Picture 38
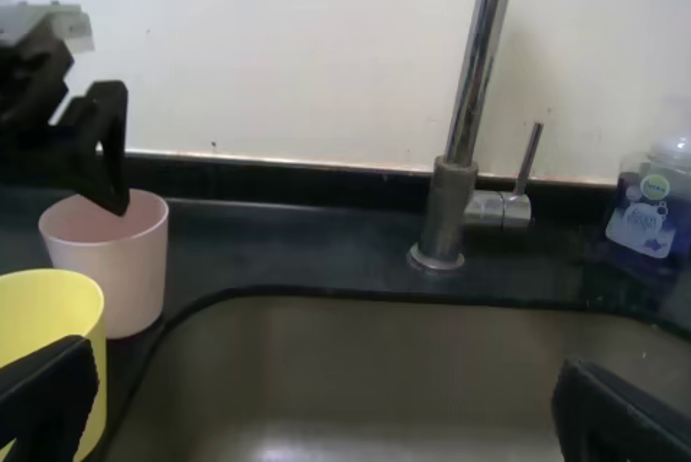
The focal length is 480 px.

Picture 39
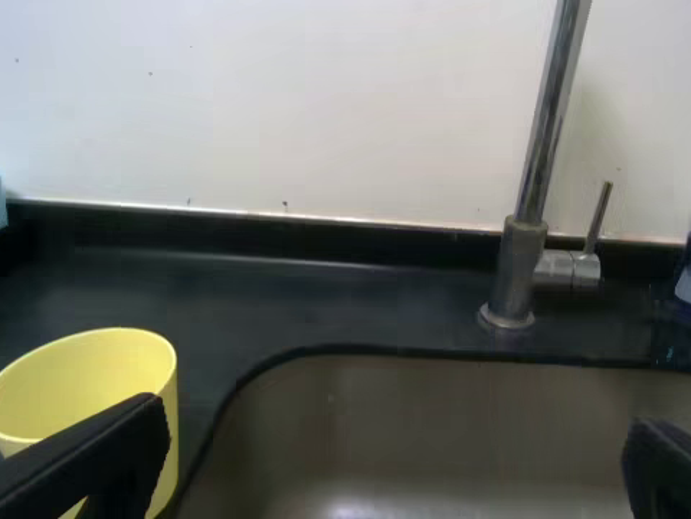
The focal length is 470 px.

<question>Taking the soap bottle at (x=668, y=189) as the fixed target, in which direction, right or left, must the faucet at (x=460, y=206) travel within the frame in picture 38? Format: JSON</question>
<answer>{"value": "right"}</answer>
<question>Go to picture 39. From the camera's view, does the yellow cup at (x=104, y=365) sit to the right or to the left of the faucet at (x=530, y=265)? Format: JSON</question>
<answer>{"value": "left"}</answer>
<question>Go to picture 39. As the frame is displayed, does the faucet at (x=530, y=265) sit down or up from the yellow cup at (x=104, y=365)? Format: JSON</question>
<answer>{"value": "up"}</answer>
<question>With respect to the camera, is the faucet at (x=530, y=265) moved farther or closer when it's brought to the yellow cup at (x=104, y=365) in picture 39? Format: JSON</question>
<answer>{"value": "closer"}</answer>
